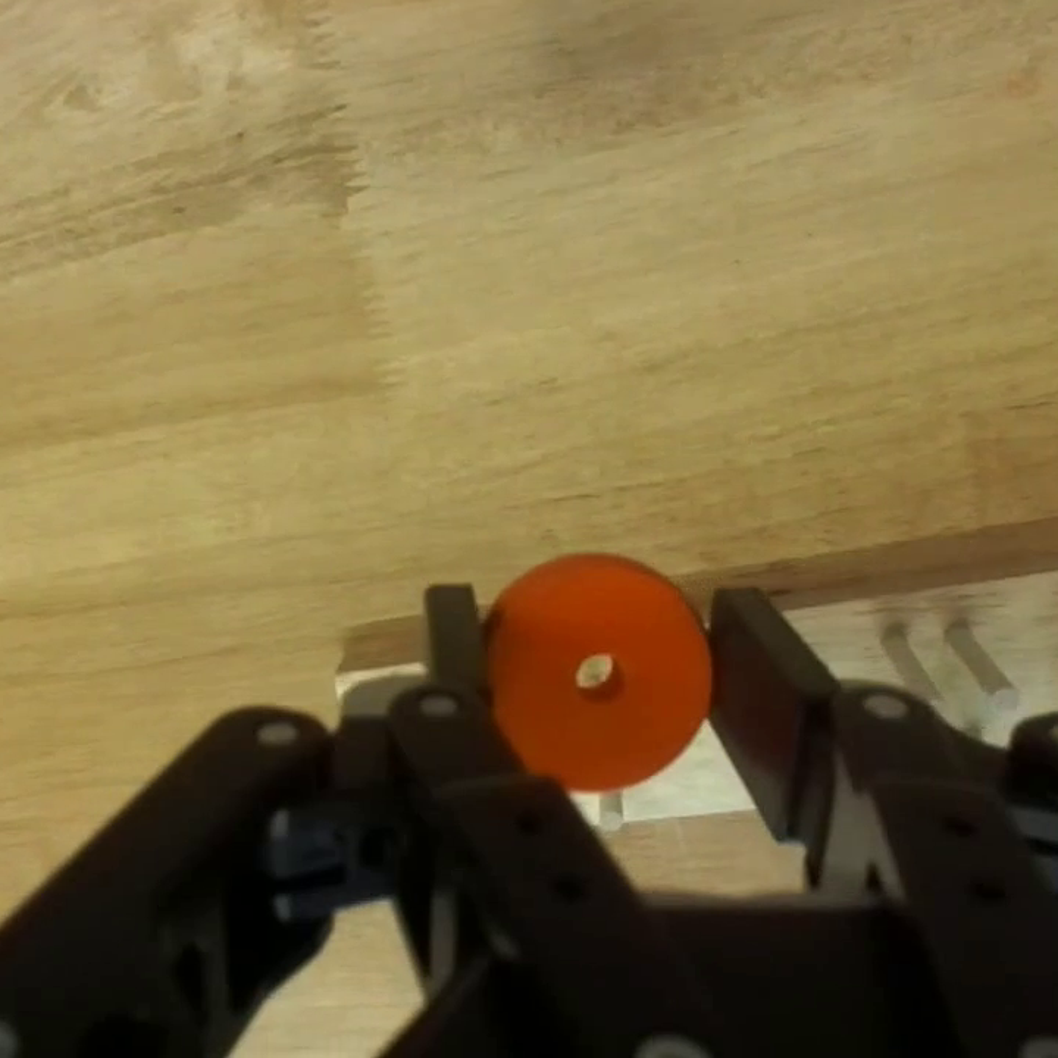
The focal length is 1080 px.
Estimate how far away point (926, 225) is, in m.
0.24
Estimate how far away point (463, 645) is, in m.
0.14
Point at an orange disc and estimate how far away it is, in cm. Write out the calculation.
Location: (579, 604)
Endpoints: (583, 555), (617, 787)
Size in pixels = √((617 − 583)² + (787 − 555)²) = 234 px
Physical size ≈ 3.6 cm
Distance = focal length × physical size / size in pixels = 1080 × 3.6 / 234 = 16.6 cm
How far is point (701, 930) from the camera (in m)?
0.09
